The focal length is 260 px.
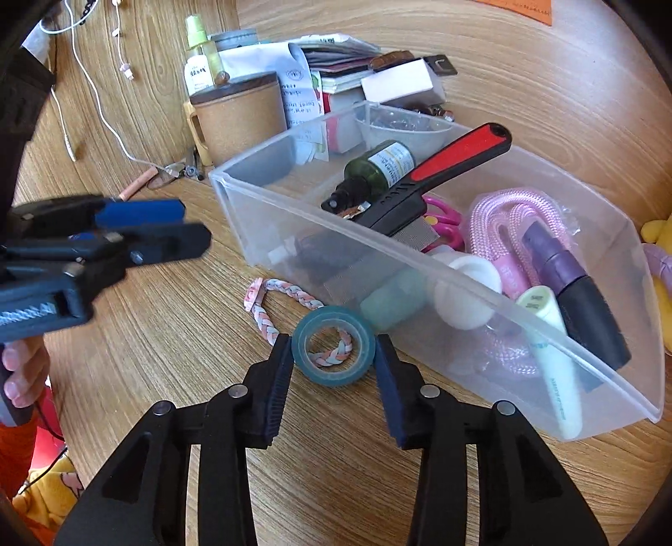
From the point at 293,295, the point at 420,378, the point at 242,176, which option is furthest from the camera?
the point at 293,295

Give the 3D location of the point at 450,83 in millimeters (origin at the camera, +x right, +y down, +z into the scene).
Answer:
(137, -225, 211)

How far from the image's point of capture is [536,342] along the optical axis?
0.201ft

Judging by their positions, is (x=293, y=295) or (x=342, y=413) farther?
(x=293, y=295)

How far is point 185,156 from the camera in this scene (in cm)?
34.1

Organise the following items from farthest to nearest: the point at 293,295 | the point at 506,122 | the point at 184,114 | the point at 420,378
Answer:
the point at 184,114, the point at 506,122, the point at 293,295, the point at 420,378

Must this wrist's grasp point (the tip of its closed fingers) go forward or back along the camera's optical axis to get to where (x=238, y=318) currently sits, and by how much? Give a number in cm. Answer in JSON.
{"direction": "forward", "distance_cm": 2.8}

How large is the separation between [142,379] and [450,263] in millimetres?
190

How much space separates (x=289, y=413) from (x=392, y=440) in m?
0.054

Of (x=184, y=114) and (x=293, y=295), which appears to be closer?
(x=293, y=295)

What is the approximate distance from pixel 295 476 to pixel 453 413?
0.084m

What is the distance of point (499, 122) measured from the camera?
20.8 centimetres

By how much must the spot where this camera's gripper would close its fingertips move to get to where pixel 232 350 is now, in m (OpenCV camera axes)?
(-0.060, 0.006, 0.014)

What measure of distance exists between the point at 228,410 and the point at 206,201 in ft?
0.803

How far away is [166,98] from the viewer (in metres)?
0.268

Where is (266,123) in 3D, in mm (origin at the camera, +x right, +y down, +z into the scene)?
(-60, -146, 206)

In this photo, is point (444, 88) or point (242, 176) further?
point (444, 88)

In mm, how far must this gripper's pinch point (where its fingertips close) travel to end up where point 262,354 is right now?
42

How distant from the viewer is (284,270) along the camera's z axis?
0.158 metres

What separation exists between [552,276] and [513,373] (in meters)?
0.047

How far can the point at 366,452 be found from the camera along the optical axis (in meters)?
0.104

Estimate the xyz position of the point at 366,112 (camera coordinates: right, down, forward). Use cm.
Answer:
(3.2, -15.1, 20.0)

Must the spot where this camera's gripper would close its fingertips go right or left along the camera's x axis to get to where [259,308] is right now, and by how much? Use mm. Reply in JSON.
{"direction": "left", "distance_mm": 44}

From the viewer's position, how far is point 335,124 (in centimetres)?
17.8

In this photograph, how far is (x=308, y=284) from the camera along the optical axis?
0.153 m

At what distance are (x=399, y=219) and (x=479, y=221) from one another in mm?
51

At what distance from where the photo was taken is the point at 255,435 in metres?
0.063
